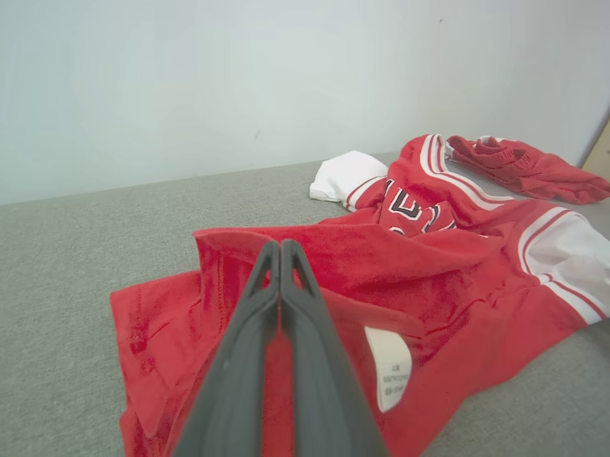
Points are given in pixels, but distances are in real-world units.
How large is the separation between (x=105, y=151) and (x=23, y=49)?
158 mm

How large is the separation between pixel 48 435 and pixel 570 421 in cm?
29.1

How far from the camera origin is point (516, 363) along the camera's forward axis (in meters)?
0.203

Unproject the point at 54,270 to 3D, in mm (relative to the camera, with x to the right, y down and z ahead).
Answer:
(-195, 32, 217)

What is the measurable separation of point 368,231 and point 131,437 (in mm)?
163

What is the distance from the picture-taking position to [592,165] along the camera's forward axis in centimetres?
115.3

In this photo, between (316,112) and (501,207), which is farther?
(316,112)

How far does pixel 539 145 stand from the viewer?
99.8cm

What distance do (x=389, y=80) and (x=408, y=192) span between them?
42.5cm

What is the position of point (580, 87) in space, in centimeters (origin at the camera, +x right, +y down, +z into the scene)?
(81.7, -41.8, 95.1)

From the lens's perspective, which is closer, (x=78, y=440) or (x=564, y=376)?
(x=78, y=440)

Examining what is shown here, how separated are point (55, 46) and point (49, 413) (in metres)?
0.459

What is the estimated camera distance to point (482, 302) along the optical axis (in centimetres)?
21.2

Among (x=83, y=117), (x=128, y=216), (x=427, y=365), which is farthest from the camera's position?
(x=83, y=117)

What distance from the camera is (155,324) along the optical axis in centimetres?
18.5

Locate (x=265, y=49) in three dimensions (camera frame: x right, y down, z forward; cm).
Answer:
(-6.5, -29.4, 50.4)

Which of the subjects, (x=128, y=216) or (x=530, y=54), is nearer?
(x=128, y=216)

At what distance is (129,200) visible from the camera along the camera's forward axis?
319 mm

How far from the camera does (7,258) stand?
22.3 centimetres

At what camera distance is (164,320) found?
0.188 m

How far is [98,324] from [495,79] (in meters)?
0.936

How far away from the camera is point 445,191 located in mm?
306

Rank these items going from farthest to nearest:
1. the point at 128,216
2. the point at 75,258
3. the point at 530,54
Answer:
1. the point at 530,54
2. the point at 128,216
3. the point at 75,258
